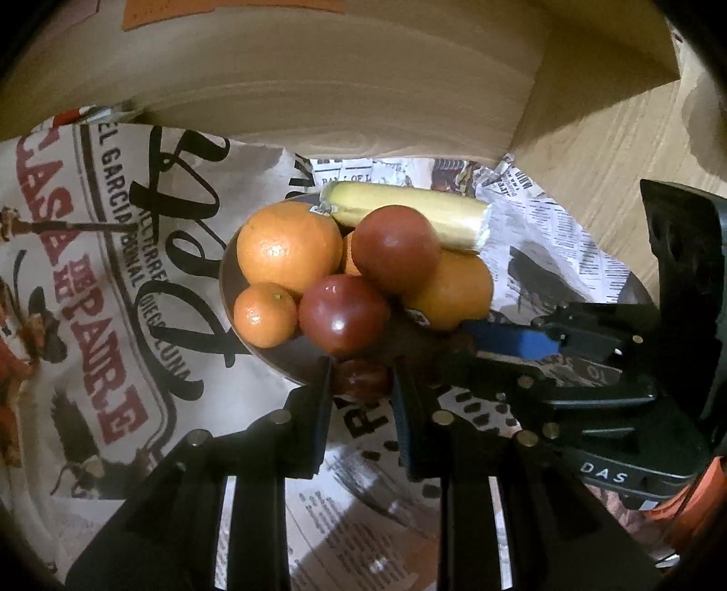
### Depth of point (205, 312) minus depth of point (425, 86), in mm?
-93

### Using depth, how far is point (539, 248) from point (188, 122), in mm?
416

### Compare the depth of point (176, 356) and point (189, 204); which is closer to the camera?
point (176, 356)

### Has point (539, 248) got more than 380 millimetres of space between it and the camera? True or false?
false

